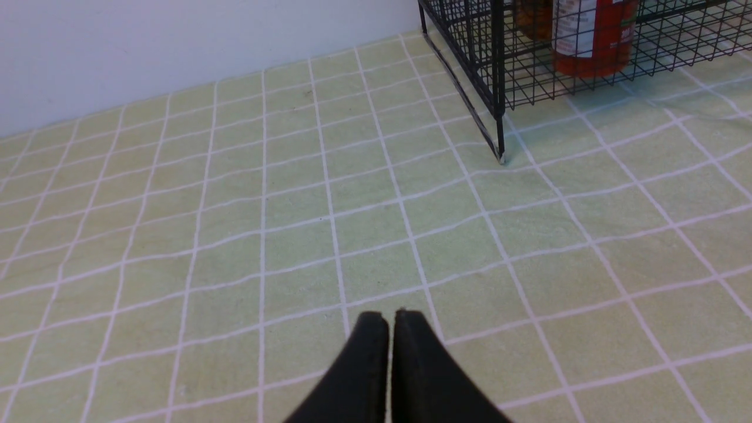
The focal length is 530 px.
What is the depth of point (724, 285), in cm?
26.7
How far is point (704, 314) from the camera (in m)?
0.257
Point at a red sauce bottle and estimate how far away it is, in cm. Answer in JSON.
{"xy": [594, 22], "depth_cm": 33.7}
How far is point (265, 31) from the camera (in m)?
0.530
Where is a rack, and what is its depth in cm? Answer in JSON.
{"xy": [690, 31], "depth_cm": 44.5}
